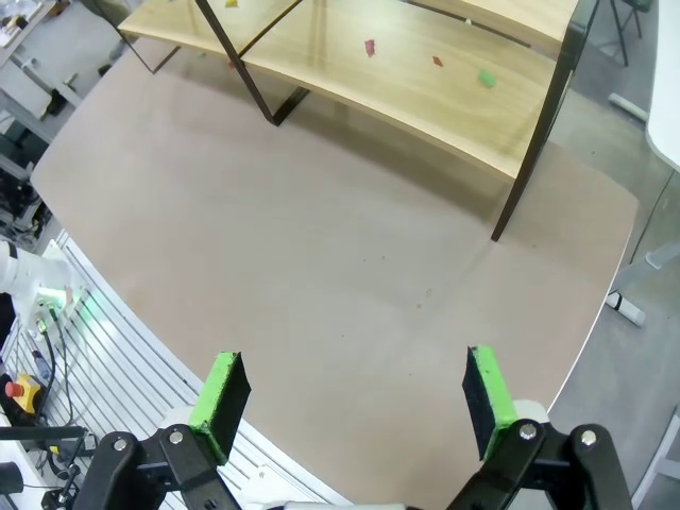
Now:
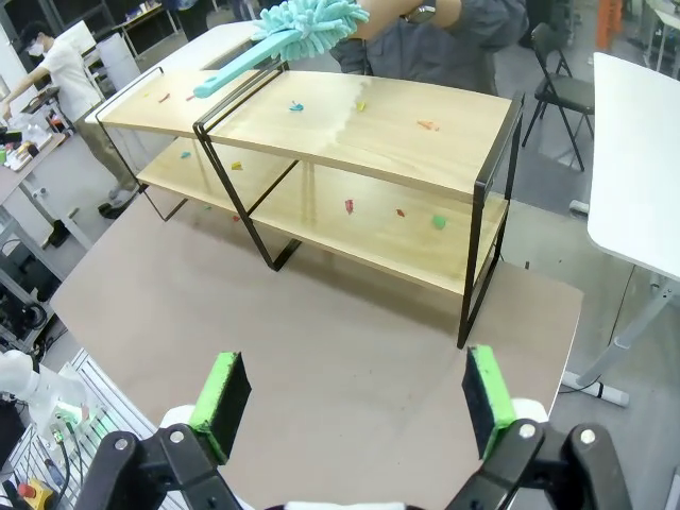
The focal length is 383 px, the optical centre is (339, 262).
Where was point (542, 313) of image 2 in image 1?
[592, 215]
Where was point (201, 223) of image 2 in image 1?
[193, 73]
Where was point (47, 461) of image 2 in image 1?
[34, 353]
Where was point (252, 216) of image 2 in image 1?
[245, 58]
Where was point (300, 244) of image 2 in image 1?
[306, 94]
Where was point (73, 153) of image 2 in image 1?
[72, 18]
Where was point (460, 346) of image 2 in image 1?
[495, 239]
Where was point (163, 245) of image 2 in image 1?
[148, 101]
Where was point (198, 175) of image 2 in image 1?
[185, 18]
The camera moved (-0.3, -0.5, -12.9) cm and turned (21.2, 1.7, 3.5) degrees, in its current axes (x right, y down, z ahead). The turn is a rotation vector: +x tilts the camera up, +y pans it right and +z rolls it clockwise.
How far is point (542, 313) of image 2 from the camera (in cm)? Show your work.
In image 1: (592, 215)
Lens distortion: too large to triangulate
Depth by eye ~ 60.6 cm
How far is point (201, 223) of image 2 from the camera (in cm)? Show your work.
In image 1: (193, 73)
Lens distortion: too large to triangulate
Depth by eye ~ 92.6 cm
